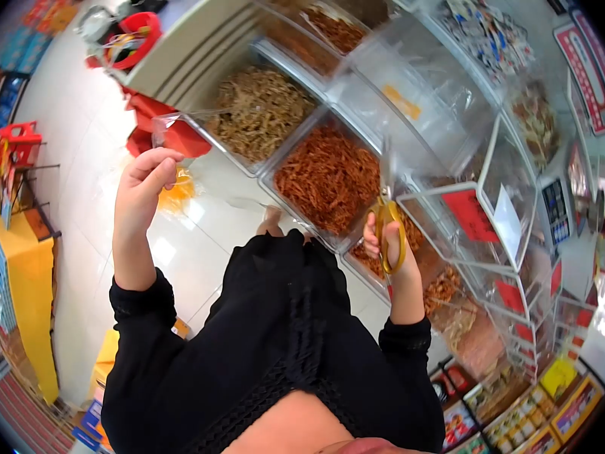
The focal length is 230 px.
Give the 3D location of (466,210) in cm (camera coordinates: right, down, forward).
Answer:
(35.7, -3.3, 41.6)

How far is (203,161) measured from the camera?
112.7 cm

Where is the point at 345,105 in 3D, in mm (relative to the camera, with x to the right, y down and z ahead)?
(117, -319, 549)

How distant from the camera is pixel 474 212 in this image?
0.395 m

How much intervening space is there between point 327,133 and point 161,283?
1.883 feet

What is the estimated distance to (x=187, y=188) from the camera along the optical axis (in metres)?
1.226

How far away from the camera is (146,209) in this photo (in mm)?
205

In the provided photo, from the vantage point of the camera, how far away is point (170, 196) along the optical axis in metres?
1.123

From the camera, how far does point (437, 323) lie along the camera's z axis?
89.9cm

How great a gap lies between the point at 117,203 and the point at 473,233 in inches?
25.63

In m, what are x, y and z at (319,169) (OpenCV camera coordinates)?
(0.046, -0.150, 0.603)

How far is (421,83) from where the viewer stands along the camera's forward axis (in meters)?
0.526

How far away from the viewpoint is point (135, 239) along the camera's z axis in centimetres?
22.4

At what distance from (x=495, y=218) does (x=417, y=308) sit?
24.2cm

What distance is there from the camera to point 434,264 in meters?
0.778

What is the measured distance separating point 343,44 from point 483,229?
60.2cm

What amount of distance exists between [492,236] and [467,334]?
0.868 metres
